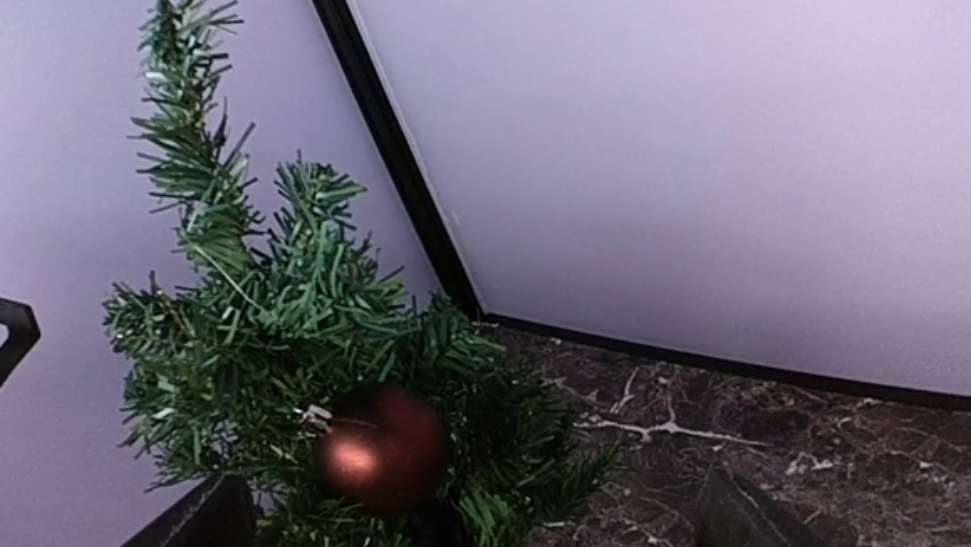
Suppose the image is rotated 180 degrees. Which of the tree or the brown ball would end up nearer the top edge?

the brown ball

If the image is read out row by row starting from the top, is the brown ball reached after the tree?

yes

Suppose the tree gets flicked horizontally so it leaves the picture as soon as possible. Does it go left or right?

left

